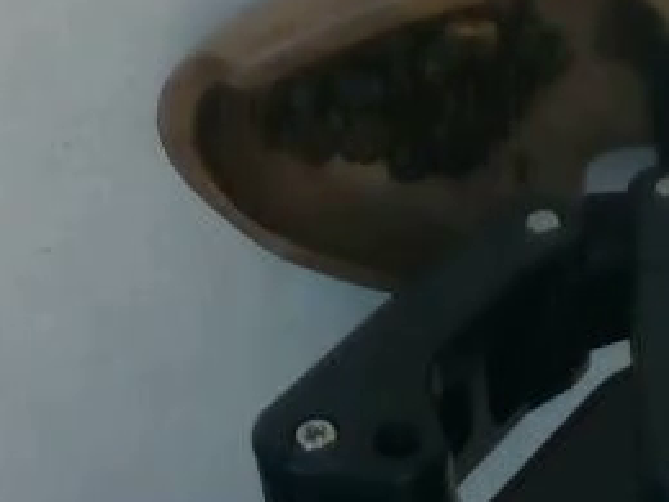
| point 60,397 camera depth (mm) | 359 |
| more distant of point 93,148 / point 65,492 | point 65,492 |
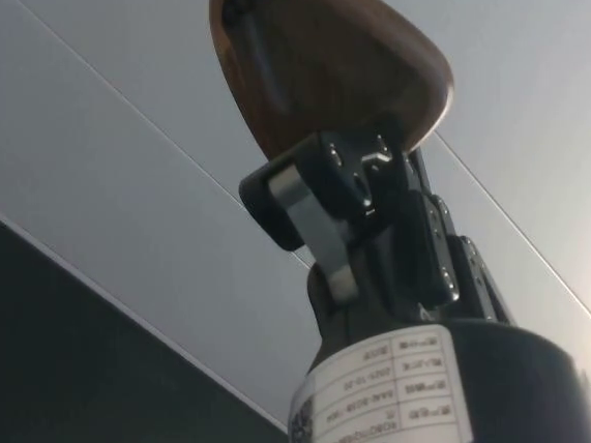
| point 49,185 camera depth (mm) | 651 |
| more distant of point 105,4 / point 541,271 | point 541,271 |
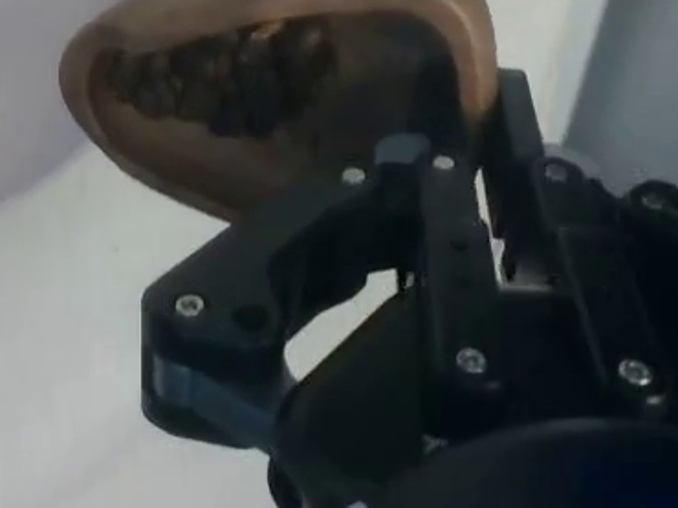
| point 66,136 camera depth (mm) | 345 |
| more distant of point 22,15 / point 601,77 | point 601,77 |
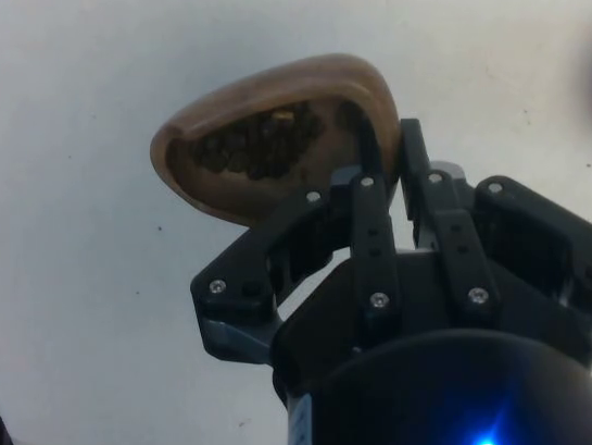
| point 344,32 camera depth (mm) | 385 |
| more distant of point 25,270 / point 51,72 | point 25,270 |
